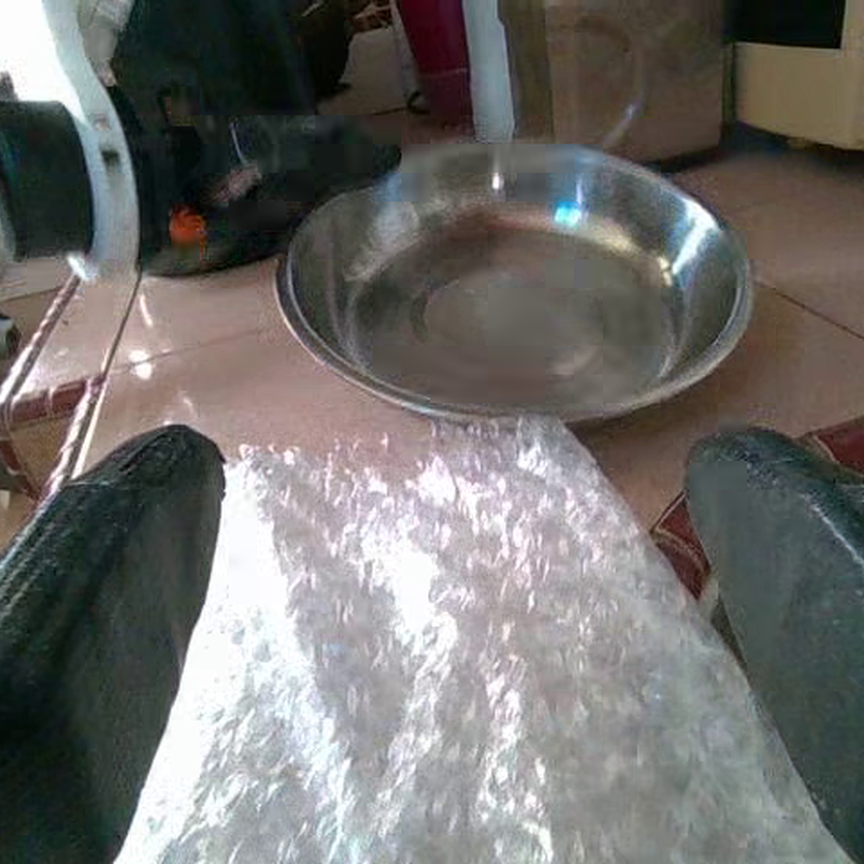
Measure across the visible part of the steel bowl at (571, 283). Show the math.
True size ~ 15.8 cm
Edges: (280, 274), (751, 289)
Size in pixels = sqrt((751 - 280)**2 + (289 - 274)**2) = 471 px
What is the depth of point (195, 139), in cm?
24.3
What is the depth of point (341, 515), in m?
0.17
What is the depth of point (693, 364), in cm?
21.4
